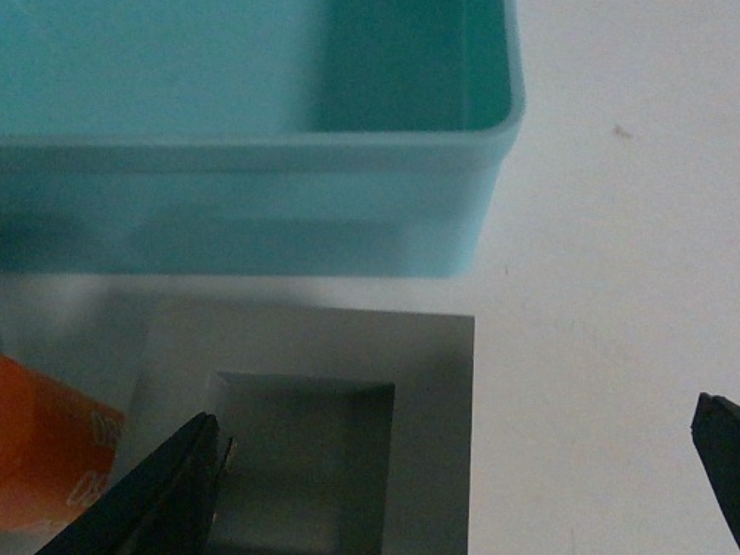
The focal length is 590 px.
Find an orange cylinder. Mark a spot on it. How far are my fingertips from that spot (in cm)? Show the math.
Where the fingertips would meet: pixel (431, 419), depth ~ 10.0 cm
Orange cylinder: pixel (11, 446), depth ~ 15.4 cm
Ahead = object depth - fingertip depth = 15.4 - 10.0 = 5.4 cm
Right of the fingertips ~ -10.7 cm
Down from the fingertips ~ 2.0 cm
Straight-line distance = sqrt(ahead**2 + right**2 + down**2) = sqrt(5.4**2 + (-10.7)**2 + 2.0**2) = 12.2 cm
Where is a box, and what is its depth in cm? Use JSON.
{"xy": [196, 98], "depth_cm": 30.3}
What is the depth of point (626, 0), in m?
0.32
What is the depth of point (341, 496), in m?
0.15
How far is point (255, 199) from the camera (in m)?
0.19
